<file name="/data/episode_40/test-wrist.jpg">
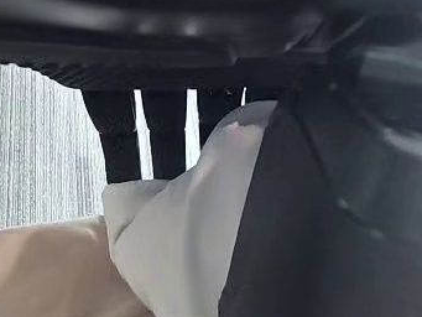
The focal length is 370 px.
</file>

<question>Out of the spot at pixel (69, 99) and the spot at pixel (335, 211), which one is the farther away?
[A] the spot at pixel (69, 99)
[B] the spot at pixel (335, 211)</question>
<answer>[A]</answer>
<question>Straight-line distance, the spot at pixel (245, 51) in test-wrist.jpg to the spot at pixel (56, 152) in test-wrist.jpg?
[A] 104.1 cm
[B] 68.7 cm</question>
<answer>[B]</answer>
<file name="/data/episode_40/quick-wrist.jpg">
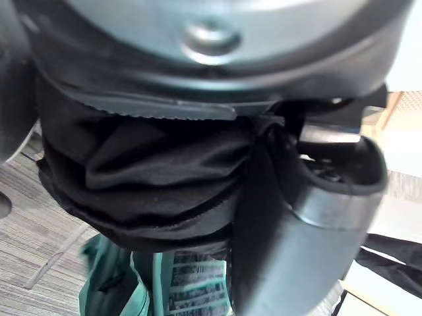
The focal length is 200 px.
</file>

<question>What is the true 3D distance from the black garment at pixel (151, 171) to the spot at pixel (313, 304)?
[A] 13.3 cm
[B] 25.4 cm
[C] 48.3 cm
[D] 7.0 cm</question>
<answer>[D]</answer>
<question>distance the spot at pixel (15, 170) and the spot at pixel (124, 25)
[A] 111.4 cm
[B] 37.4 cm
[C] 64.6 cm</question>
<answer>[C]</answer>
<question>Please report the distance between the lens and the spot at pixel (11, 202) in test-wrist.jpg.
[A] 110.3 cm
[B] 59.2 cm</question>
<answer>[B]</answer>
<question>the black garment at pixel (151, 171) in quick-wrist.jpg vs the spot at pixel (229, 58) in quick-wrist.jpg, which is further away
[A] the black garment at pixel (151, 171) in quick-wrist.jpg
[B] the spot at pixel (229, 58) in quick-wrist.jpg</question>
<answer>[A]</answer>
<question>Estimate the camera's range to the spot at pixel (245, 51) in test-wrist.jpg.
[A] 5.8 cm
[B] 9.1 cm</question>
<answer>[A]</answer>
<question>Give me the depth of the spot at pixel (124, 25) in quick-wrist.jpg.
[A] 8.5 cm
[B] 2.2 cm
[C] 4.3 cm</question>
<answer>[C]</answer>
